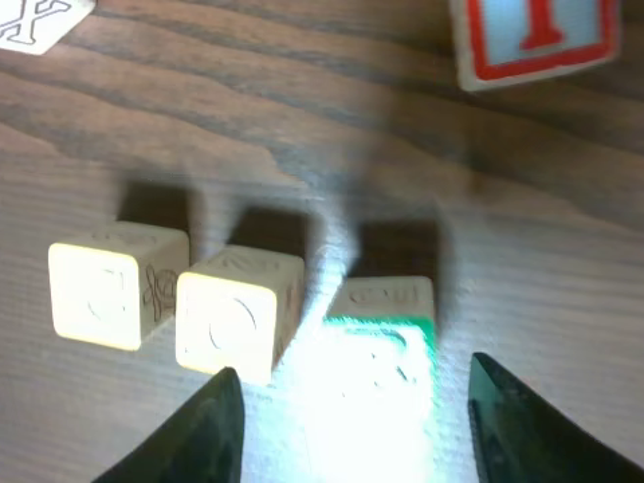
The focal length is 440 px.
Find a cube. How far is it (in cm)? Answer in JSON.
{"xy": [116, 266], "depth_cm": 12.5}
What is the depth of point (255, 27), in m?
0.131
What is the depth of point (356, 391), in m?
0.119
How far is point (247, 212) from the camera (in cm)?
14.6
